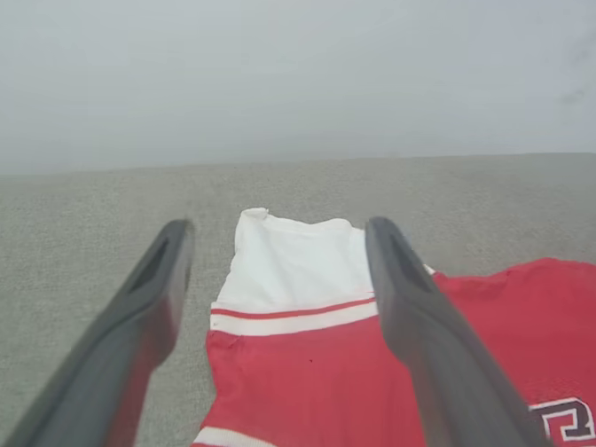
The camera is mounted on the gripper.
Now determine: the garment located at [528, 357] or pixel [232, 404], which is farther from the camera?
The garment located at [528, 357]

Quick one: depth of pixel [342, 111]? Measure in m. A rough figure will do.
0.70 m

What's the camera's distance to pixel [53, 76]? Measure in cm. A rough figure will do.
55 cm

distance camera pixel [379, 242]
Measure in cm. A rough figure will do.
10 cm

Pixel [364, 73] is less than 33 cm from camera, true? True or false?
False

